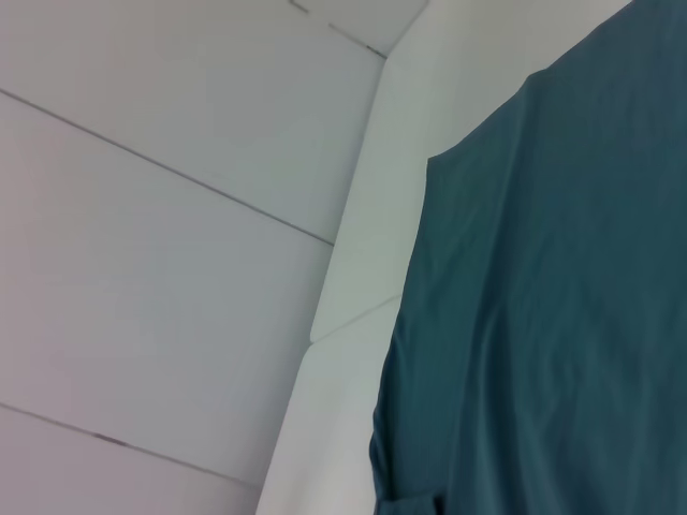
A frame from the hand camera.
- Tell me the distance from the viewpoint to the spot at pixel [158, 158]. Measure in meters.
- 0.99 m
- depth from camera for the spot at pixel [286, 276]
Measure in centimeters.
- 103 cm
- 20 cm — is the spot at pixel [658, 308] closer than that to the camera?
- No
